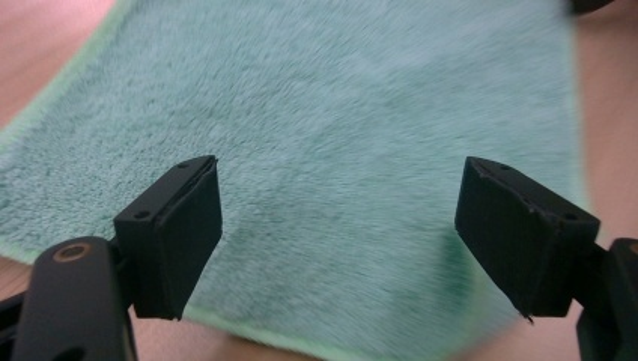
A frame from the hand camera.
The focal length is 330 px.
Query: Quick one: depth of the point at (148, 289) in centimetres? Reply in plain English.
Result: It's about 6.7 centimetres away.
Query: depth from camera for the point at (199, 285)
In centimetres, please. Reply in plain English.
Result: It's 12.3 centimetres away.
Query: Find the depth of the point at (175, 91). In centimetres, please. Reply in plain English.
Result: It's roughly 15.8 centimetres from the lens.
Query: Give an estimate of the distance between the point at (274, 340) and the point at (215, 143). In centimetres, please. Reply in plain English.
Result: It comes to 8.6 centimetres.
Query: I'd like the distance from the camera to the point at (36, 181). In centimetres, please. Reply in plain English.
Result: I'd say 13.7 centimetres.
Query: How far away does the point at (274, 340) sit from the point where this was shot in centimetres? Reply in plain English.
Result: Somewhere near 11.7 centimetres.
Query: From this vantage point, how far off is the point at (215, 143) in centimetres? Reply in plain English.
Result: Roughly 14.7 centimetres from the viewpoint.
Query: Please compute the straight-line distance between the point at (434, 330) and the point at (175, 91). In centimetres, please. Reply in plain English.
Result: Just about 15.4 centimetres.
